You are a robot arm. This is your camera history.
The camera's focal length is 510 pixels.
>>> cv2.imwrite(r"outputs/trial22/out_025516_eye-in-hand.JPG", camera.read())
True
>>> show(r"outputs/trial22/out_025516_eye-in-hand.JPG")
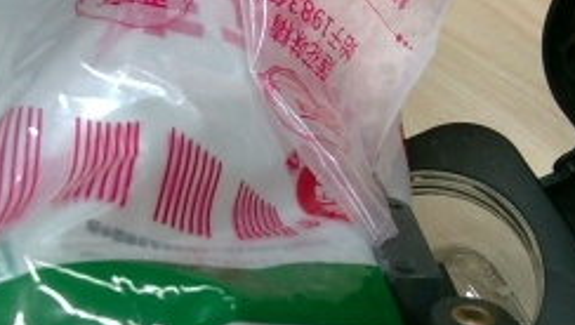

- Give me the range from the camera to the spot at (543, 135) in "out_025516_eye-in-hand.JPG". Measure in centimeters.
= 22.0
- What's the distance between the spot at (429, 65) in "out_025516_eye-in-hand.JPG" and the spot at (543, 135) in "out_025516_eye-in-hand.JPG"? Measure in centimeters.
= 6.9
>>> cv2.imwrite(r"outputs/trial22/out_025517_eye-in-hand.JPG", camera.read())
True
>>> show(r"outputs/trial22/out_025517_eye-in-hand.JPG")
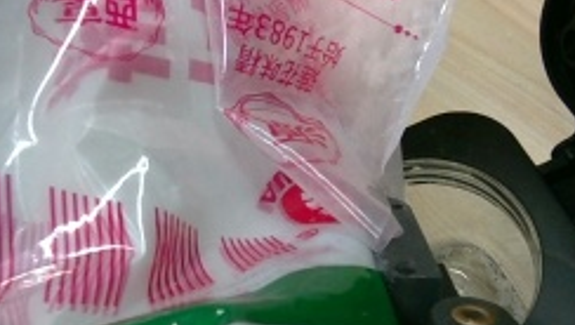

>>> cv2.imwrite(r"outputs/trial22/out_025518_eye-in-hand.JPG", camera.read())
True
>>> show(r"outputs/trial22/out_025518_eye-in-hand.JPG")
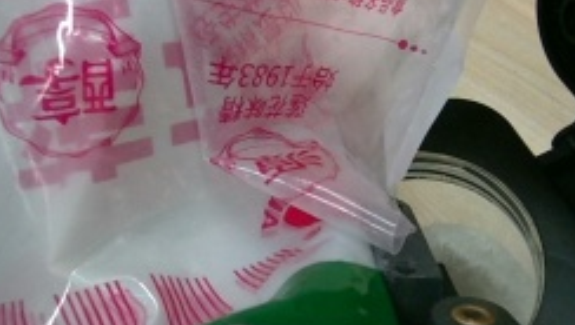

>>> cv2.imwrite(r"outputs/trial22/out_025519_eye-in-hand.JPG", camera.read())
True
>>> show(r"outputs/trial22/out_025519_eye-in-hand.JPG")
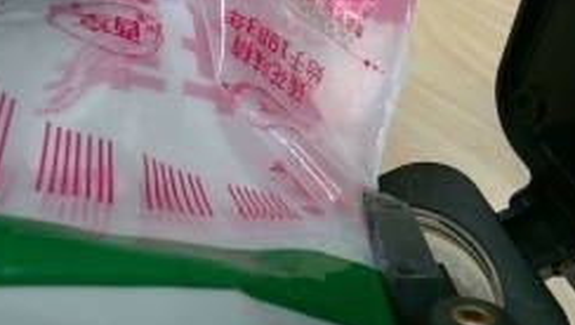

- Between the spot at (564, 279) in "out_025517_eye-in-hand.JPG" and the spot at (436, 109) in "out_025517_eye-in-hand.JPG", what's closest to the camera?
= spot at (564, 279) in "out_025517_eye-in-hand.JPG"
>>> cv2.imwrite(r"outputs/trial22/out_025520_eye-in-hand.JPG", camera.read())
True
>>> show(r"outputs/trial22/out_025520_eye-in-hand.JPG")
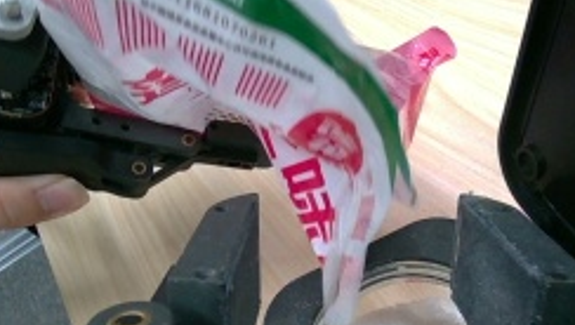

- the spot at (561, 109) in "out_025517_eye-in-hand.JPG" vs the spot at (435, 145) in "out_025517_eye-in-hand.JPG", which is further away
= spot at (561, 109) in "out_025517_eye-in-hand.JPG"
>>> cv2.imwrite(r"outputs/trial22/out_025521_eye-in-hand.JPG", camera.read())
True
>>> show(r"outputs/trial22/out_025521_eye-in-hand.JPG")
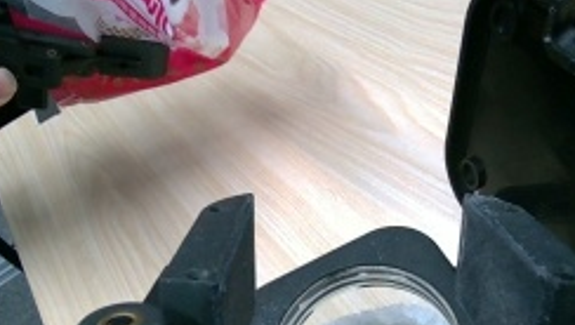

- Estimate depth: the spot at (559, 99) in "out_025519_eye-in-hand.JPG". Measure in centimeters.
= 12.1
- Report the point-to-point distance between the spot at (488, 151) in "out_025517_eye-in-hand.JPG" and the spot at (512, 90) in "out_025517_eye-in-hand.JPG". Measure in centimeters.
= 12.1
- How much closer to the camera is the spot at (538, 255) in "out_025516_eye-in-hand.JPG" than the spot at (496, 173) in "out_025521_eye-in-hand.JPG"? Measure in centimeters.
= 2.9
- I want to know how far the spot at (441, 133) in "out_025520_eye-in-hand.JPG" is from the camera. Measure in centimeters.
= 29.2
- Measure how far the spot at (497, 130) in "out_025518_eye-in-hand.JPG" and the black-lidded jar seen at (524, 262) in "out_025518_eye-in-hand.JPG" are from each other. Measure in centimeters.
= 3.2
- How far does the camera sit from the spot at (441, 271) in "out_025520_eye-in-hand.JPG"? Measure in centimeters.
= 14.9
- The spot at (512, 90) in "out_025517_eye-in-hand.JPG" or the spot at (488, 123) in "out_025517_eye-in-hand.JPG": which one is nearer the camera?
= spot at (488, 123) in "out_025517_eye-in-hand.JPG"
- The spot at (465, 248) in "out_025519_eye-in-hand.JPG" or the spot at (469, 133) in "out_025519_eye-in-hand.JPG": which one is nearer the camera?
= spot at (465, 248) in "out_025519_eye-in-hand.JPG"
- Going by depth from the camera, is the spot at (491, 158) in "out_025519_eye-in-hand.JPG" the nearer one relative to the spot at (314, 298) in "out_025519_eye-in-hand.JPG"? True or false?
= false
